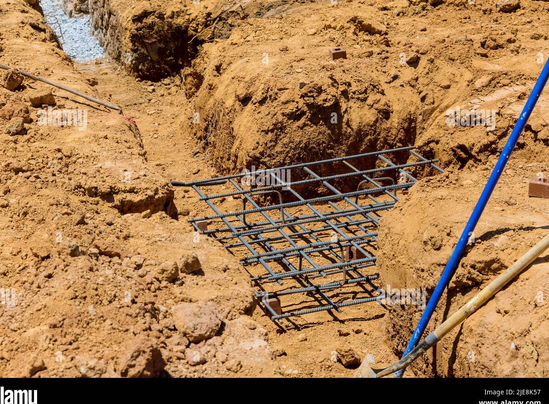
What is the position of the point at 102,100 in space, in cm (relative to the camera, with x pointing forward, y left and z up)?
(927, 260, 153)

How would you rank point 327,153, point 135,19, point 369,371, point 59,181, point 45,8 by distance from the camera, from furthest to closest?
point 45,8, point 135,19, point 327,153, point 59,181, point 369,371

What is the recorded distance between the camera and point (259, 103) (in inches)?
368

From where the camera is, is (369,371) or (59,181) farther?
(59,181)

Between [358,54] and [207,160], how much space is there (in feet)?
10.4

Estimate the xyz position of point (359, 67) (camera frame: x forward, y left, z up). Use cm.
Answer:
(959, -133, 210)

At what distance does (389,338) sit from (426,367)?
0.97 metres

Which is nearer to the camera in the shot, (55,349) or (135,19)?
(55,349)

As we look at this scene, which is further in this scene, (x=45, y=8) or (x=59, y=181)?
(x=45, y=8)

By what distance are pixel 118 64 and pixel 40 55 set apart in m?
5.61

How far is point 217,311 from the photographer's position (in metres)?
4.63

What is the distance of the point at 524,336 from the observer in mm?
4165

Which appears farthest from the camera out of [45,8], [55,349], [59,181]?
[45,8]

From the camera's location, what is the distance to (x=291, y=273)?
6.67 meters

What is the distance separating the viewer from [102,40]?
1734 cm

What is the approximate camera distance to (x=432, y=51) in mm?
9558

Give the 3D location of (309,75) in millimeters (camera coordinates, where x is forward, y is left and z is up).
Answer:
(9196, -523, 1883)

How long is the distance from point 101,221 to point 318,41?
19.9 feet

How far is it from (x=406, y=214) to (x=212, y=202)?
439 centimetres

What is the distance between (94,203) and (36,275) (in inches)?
61.5

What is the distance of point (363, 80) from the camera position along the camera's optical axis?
30.6ft

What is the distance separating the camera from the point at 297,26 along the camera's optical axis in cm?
1131

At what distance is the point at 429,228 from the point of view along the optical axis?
5.39 metres
